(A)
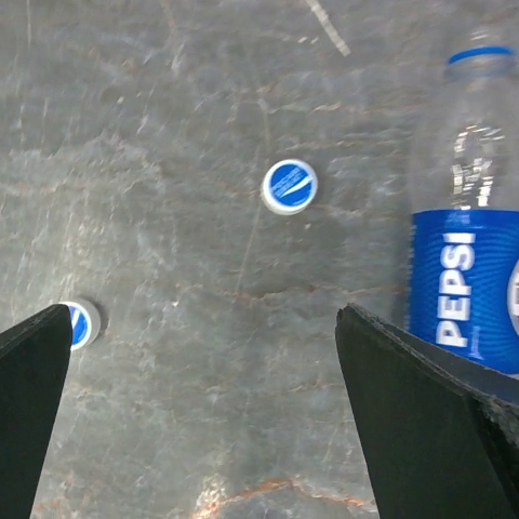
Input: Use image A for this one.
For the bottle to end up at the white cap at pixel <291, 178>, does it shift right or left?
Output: left
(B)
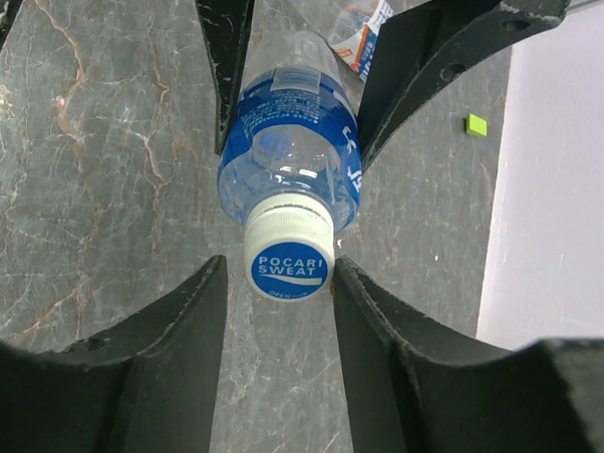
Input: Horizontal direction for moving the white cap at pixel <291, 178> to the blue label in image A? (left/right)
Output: right
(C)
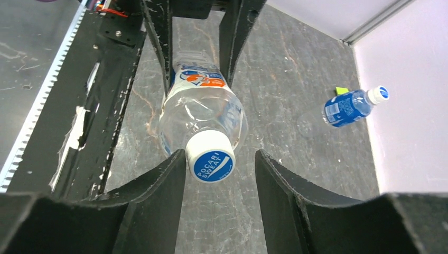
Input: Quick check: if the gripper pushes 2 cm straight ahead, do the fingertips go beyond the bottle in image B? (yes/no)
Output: no
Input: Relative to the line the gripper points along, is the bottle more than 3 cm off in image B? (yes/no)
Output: no
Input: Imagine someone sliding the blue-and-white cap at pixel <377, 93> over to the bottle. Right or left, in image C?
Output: left
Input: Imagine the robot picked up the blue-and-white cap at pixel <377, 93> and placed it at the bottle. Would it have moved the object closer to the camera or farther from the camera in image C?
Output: closer
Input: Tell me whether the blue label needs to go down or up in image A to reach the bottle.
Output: up
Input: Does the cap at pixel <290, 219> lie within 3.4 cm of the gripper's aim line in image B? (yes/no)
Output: yes
